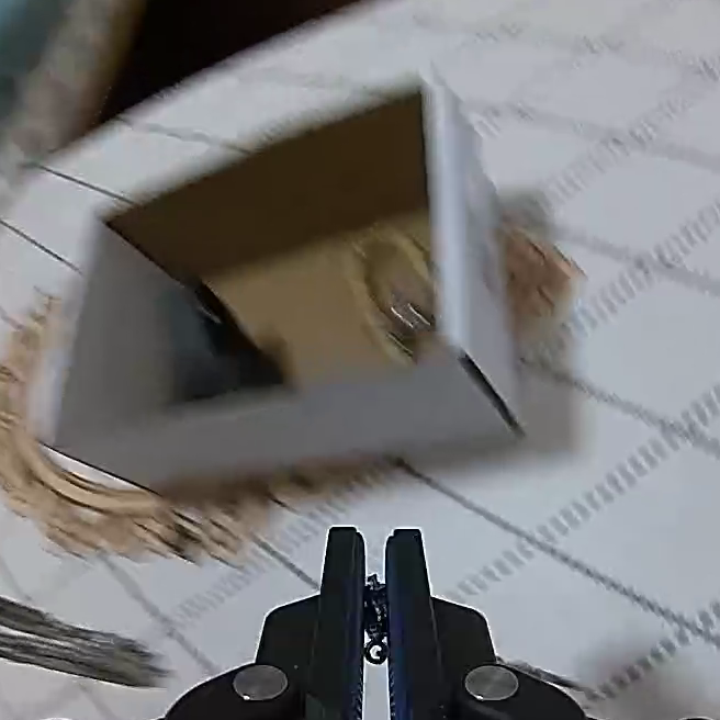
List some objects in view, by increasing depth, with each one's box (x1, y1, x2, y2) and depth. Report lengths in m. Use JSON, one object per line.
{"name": "black object", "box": [167, 281, 284, 402], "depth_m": 0.260}
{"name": "white cardboard box", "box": [31, 83, 517, 490], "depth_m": 0.319}

